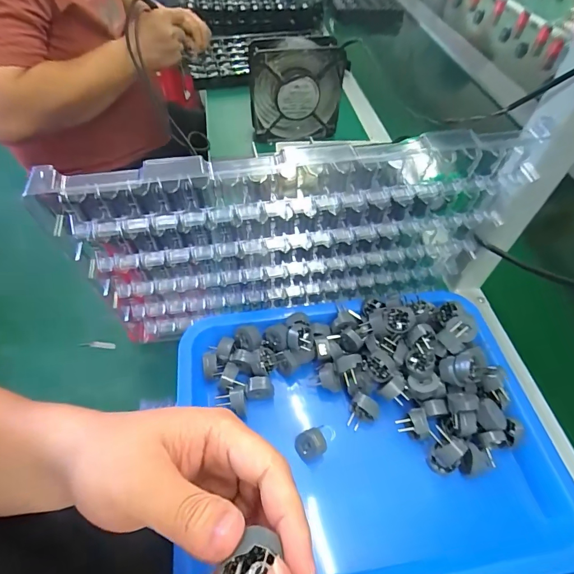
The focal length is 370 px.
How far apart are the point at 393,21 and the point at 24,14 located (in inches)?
38.32

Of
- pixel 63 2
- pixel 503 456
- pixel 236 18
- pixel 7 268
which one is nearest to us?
pixel 503 456

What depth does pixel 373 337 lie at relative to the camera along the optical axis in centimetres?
38.5

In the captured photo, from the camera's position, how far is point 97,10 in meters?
0.643

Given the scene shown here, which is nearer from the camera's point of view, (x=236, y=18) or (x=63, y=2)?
(x=63, y=2)

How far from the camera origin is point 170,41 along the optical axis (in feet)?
2.088

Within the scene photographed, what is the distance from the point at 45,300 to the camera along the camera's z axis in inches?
68.31

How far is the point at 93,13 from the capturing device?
626 mm

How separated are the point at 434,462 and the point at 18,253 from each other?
197.0 cm

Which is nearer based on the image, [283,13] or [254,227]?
[254,227]

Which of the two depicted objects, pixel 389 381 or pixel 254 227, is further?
pixel 389 381

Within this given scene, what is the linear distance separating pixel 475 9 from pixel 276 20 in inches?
33.74

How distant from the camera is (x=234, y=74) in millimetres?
790

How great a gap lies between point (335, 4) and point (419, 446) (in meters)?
1.291

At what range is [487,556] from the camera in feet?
0.948

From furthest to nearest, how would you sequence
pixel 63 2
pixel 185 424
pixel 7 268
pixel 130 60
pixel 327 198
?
pixel 7 268, pixel 130 60, pixel 63 2, pixel 327 198, pixel 185 424

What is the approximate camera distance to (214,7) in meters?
0.968

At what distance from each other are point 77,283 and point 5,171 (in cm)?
63.6

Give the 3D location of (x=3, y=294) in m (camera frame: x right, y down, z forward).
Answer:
(-1.306, 0.032, 1.704)

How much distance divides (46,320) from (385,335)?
1.828 meters

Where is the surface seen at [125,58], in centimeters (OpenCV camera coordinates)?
(-27.2, -38.5, 62.2)

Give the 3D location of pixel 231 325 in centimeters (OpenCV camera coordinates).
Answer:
(-6.0, 4.1, 40.0)

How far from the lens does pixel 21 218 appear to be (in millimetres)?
1705
